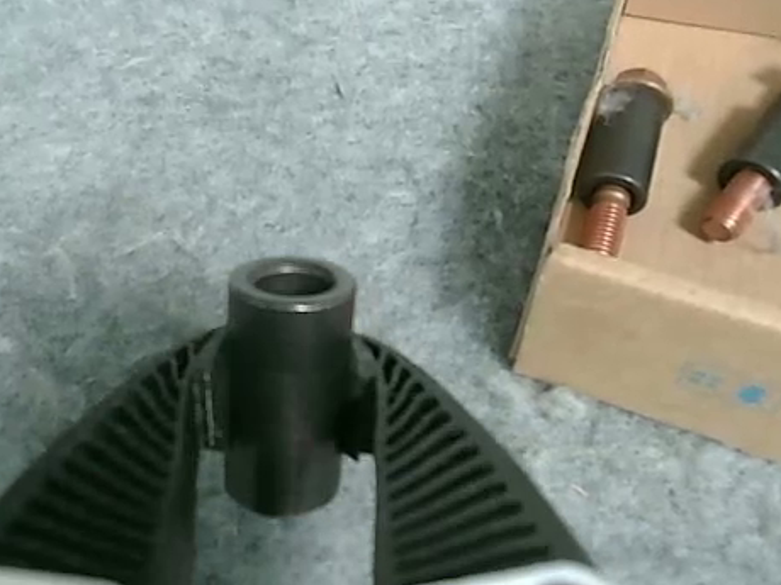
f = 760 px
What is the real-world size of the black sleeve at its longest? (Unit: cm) Estimated 4.1cm.
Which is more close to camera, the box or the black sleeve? It looks like the black sleeve is nearer.
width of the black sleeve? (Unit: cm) I'd estimate 2.2cm.
